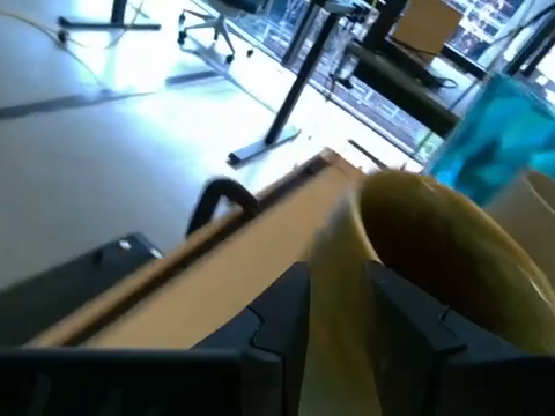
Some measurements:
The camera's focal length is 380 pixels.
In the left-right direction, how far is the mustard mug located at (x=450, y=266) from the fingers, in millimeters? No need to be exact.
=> right 50mm
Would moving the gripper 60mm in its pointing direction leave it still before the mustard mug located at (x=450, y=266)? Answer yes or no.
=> no
